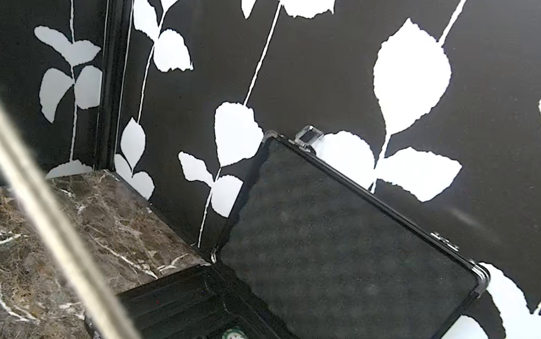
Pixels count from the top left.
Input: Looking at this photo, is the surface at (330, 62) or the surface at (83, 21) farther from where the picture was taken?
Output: Probably the surface at (83, 21).
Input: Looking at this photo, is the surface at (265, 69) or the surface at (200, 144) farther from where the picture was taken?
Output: Probably the surface at (200, 144).
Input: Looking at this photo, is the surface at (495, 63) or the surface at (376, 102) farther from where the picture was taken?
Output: Probably the surface at (376, 102).
